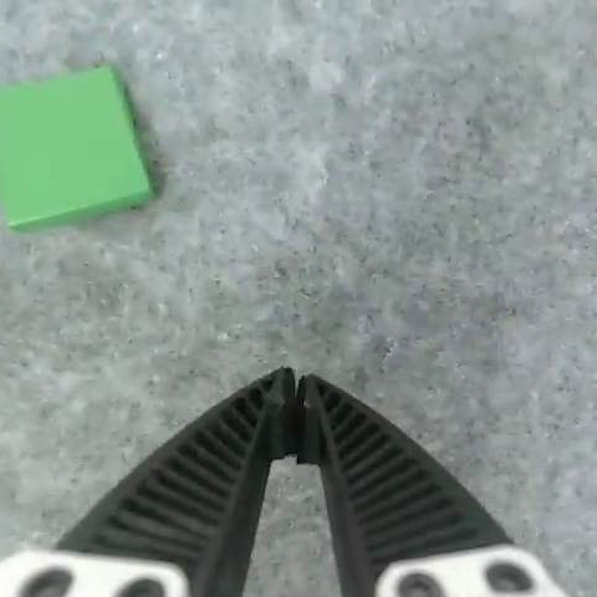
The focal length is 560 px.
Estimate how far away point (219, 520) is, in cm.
8.6
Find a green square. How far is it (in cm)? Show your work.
Pixel: (62, 146)
Edge pixels: (47, 80), (78, 218)
Size in the image = √((78 - 47)² + (218 - 80)²) = 141 px
Actual size ≈ 3.6 cm
Distance from the camera = focal length · actual size / size in the image = 560 · 3.6 / 141 = 14.3 cm
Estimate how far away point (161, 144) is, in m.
0.152
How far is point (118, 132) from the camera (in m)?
0.144
